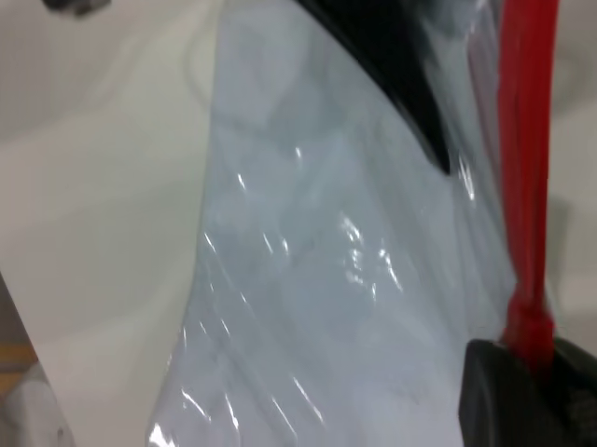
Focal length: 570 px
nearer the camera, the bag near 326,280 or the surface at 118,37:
bag near 326,280
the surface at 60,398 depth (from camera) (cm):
34
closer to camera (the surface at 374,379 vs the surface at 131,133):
surface at 374,379
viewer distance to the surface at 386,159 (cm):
29
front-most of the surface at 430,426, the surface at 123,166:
surface at 430,426
